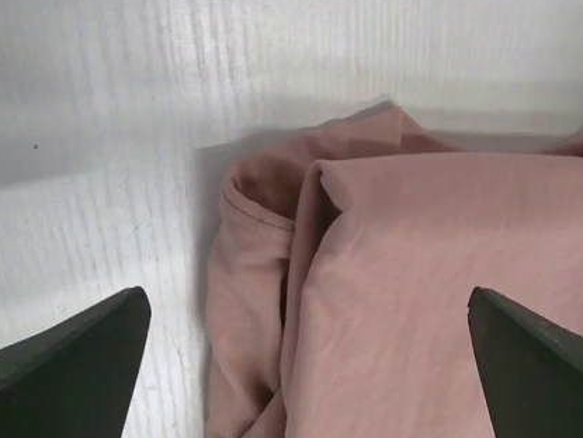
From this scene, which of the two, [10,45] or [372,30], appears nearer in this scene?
[10,45]

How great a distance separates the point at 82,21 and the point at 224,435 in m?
0.18

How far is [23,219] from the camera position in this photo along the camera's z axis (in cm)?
17.3

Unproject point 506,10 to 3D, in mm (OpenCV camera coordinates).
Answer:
(88, -86, 225)

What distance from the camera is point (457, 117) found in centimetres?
23.5

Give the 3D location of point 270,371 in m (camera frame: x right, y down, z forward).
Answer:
(-0.009, 0.063, 0.223)

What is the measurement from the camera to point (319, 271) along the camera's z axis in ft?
0.61

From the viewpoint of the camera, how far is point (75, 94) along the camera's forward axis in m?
0.17

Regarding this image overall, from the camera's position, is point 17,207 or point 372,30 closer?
point 17,207

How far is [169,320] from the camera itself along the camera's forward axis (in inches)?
8.37

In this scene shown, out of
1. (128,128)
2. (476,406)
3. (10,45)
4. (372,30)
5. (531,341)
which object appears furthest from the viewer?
(476,406)

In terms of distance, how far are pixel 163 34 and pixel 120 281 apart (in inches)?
3.40

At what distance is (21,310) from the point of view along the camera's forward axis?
0.18m

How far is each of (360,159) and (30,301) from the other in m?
0.12

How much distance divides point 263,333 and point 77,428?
11.1 cm

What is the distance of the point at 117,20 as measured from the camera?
0.532 feet

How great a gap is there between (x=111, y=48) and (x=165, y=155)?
37 millimetres

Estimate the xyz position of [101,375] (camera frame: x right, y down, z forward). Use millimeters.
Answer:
(-41, 34, 117)

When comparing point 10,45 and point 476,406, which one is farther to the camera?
point 476,406

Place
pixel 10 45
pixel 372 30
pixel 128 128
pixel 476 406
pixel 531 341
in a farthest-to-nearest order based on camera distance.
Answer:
pixel 476 406 → pixel 372 30 → pixel 128 128 → pixel 10 45 → pixel 531 341

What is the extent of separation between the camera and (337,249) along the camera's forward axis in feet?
0.59

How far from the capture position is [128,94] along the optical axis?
17.2 centimetres
